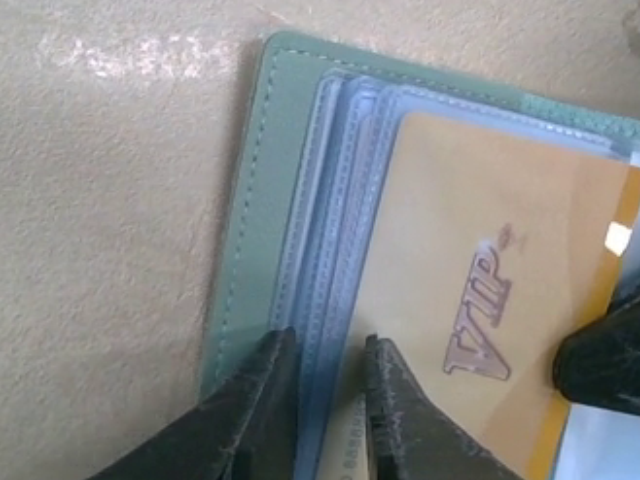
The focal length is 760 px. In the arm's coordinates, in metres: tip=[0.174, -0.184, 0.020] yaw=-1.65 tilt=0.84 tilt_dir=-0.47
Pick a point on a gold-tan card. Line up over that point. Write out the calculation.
Gold-tan card: at (502, 230)
Where the gripper would land: (320, 347)
Gap right in the picture ≈ 0.037 m
Gap up in the picture ≈ 0.023 m
Picture right, in the arm's axes = (cos(yaw), sin(yaw)) = (cos(-1.65), sin(-1.65)) = (-0.079, -0.997)
Picture up, in the arm's axes = (-sin(yaw), cos(yaw)) = (0.997, -0.079)
Move = gap right × picture right + gap up × picture up = 0.037 × (-0.079, -0.997) + 0.023 × (0.997, -0.079) = (0.020, -0.039) m
New position = tip + move = (0.174, -0.184) + (0.020, -0.039) = (0.194, -0.223) m
Distance to move = √(0.020² + (-0.039)²) = 0.044 m
Already lined up (within 0.02 m)? 0.044 ≥ 0.02, so no
